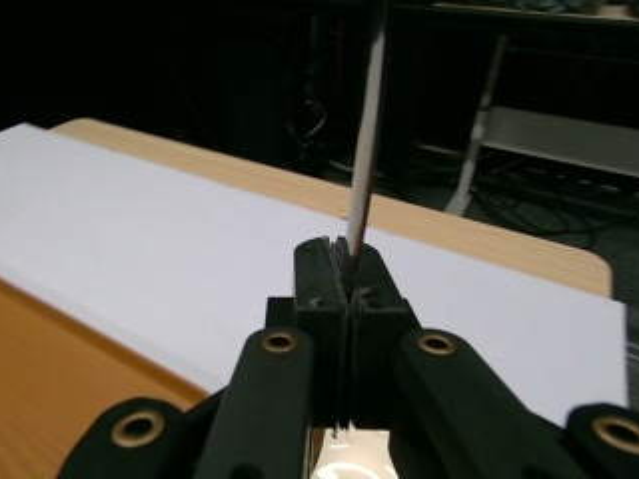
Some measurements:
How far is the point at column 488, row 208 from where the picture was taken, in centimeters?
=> The camera is 175 centimeters from the point at column 488, row 208.
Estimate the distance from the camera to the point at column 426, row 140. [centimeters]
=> Around 195 centimeters.
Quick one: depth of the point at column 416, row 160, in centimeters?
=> Estimated at 197 centimeters.
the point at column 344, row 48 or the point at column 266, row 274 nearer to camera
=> I'd say the point at column 266, row 274.
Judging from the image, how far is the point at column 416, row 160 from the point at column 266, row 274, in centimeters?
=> Close to 170 centimeters.
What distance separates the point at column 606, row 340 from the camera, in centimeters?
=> About 34 centimeters from the camera.
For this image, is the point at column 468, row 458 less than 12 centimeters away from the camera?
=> yes
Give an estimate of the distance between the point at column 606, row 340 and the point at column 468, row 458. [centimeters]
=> About 35 centimeters.
